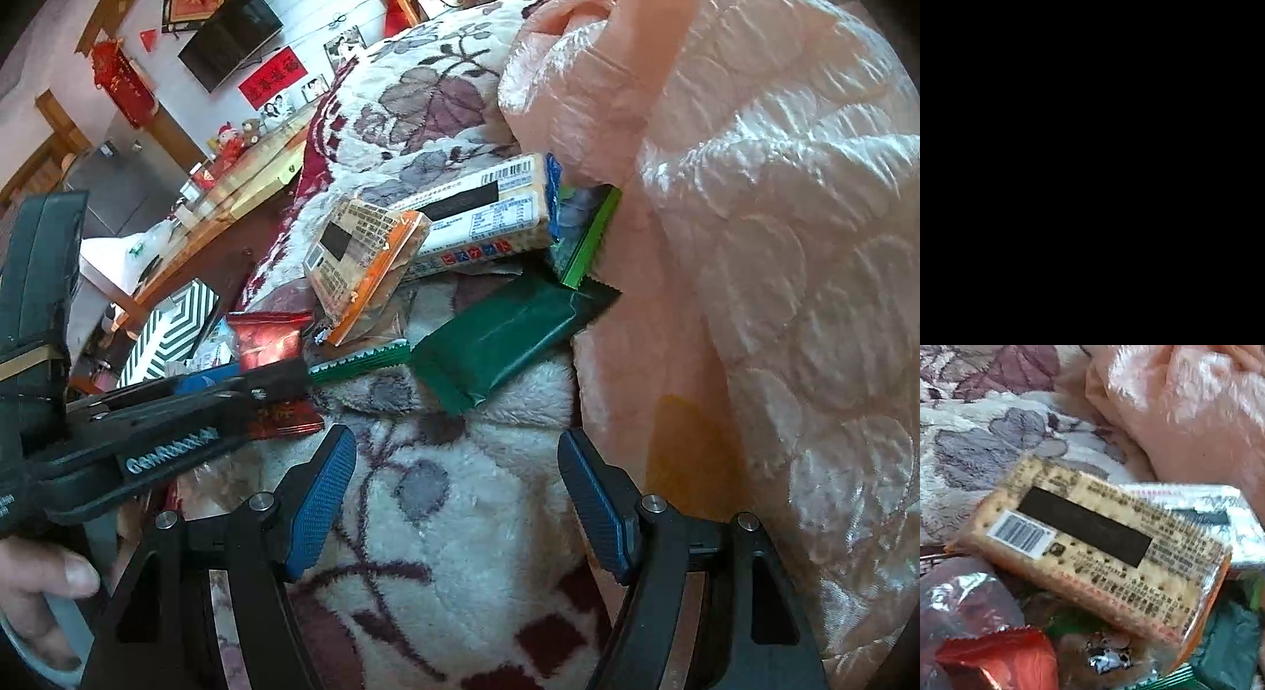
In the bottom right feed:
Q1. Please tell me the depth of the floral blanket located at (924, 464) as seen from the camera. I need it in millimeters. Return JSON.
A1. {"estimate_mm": 223}

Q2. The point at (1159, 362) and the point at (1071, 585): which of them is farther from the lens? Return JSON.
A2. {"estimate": "point at (1159, 362)"}

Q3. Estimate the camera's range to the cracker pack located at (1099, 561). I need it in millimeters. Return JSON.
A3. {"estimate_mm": 138}

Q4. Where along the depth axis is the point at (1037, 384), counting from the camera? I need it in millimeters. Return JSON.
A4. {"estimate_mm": 370}

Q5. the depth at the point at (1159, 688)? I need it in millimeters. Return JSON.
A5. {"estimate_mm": 136}

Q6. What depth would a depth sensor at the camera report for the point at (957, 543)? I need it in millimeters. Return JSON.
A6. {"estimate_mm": 150}

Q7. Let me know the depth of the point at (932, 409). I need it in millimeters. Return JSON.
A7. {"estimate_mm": 279}

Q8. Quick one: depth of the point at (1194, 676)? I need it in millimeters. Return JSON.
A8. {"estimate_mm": 150}

